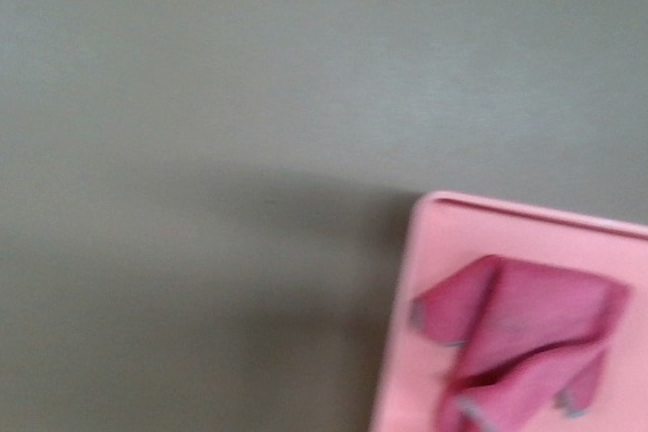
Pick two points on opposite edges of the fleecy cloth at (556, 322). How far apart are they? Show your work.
Physical size: about 14.0 cm
Edge pixels: (451, 371), (628, 290)
Size in the image = sqrt((628 - 451)^2 + (371 - 290)^2) = 195 px
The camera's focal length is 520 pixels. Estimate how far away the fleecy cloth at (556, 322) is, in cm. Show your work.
Depth = focal length * physical size / size in the image = 520 * 14.0 / 195 = 37.3 cm
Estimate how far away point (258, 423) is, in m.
0.433
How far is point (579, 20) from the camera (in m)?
0.338
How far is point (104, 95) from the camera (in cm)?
37.7
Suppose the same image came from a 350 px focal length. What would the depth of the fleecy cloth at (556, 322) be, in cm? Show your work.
Depth = focal length * physical size / size in the image = 350 * 14.0 / 195 = 25.1 cm
